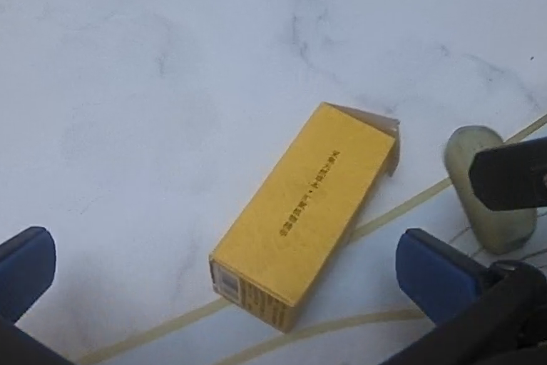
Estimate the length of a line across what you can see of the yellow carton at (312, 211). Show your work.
True size ≈ 3.2 cm
Edges: (264, 180), (350, 236)
Size in pixels = √((350 - 264)² + (236 - 180)²) = 103 px
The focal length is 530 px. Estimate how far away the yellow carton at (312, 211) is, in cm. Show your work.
Depth = focal length × true size / size in pixels = 530 × 3.2 / 103 = 16.5 cm
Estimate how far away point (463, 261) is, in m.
0.112
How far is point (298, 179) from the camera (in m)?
0.164
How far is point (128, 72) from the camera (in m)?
0.237
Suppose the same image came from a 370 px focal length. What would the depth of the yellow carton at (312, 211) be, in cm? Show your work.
Depth = focal length × true size / size in pixels = 370 × 3.2 / 103 = 11.5 cm
